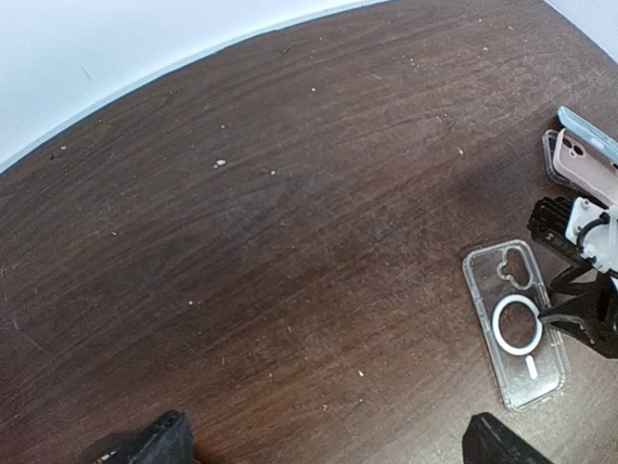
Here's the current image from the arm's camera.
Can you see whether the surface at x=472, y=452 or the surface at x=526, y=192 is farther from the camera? The surface at x=526, y=192
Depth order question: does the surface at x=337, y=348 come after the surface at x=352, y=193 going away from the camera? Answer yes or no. No
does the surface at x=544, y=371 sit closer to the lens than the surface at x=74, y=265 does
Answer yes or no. Yes
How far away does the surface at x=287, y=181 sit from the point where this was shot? About 13.6 inches
